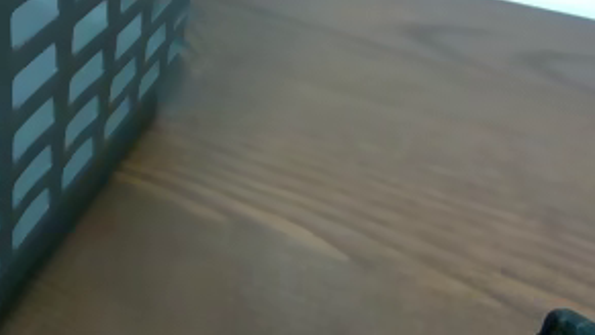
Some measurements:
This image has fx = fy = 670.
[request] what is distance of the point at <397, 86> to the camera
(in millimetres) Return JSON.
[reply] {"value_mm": 466}
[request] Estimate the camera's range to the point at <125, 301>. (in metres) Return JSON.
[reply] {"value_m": 0.293}
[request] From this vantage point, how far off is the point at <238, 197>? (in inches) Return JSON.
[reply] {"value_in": 14.1}
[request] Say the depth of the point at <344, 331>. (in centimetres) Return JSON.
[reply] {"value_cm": 30.2}
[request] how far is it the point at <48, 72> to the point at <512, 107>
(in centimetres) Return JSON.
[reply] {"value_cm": 33.5}
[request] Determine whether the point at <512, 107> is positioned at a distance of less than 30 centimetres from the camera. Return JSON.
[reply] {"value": false}
